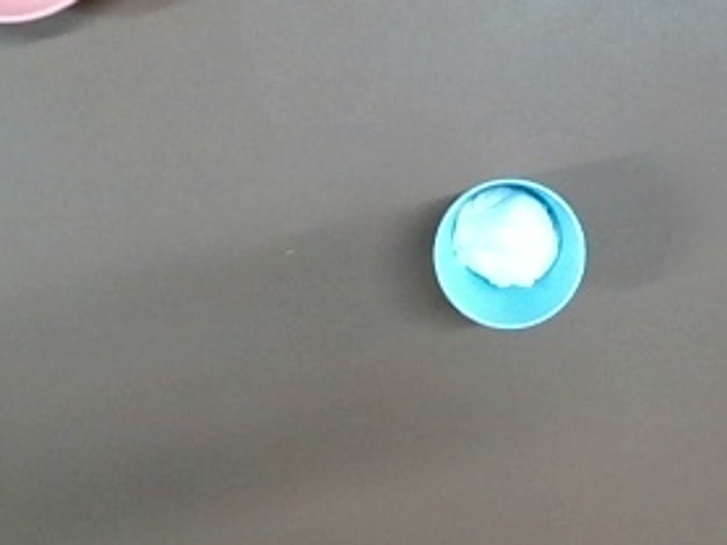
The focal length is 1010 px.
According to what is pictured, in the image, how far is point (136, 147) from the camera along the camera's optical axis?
1.957 feet

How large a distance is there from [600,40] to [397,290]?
184mm

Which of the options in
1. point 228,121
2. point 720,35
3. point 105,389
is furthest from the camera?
point 105,389

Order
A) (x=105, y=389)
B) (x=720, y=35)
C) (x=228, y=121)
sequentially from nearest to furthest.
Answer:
(x=720, y=35) < (x=228, y=121) < (x=105, y=389)

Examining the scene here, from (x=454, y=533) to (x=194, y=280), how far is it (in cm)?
22.2

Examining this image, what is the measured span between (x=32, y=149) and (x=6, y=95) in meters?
0.033

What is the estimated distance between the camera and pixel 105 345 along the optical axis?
0.622 metres

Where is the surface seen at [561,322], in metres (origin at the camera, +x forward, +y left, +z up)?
(0.589, -0.118, -0.030)

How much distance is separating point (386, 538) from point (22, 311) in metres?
0.257

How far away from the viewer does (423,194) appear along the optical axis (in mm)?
584

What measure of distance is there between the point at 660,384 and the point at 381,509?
0.189 meters

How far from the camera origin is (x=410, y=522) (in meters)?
0.625

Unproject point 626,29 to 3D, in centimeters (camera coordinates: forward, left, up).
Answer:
(55.3, -14.6, 13.4)

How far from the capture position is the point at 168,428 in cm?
62.9

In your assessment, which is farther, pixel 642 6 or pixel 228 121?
pixel 228 121

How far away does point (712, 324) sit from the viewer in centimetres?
57.9

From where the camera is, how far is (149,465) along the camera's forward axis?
635mm

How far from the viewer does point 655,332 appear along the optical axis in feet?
1.918

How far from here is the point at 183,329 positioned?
2.018 ft

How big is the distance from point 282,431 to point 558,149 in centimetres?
23.7

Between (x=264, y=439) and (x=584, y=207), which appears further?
(x=264, y=439)

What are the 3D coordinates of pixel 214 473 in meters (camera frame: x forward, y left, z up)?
(0.631, 0.090, -0.124)

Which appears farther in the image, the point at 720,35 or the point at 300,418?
the point at 300,418
